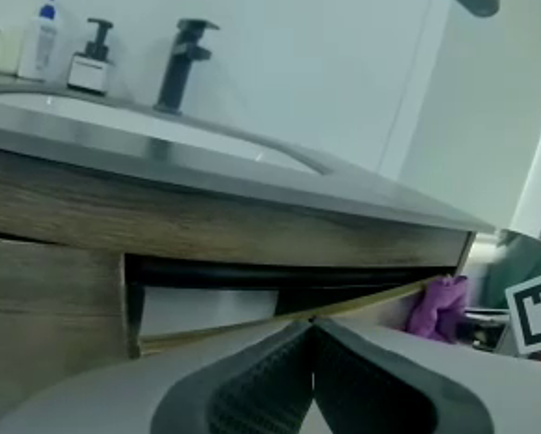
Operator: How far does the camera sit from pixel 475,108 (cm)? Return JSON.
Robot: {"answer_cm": 100.3}
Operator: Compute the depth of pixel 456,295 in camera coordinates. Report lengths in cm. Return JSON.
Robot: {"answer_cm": 30.5}
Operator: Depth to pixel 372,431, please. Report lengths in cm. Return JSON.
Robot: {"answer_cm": 7.5}
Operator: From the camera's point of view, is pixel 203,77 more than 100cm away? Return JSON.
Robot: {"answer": false}
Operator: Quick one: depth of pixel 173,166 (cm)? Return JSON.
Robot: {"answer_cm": 15.7}
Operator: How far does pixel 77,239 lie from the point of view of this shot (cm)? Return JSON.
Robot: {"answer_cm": 16.4}
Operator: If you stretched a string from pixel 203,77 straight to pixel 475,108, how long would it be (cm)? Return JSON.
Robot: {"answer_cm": 116.6}
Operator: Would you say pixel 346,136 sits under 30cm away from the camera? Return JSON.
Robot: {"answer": false}
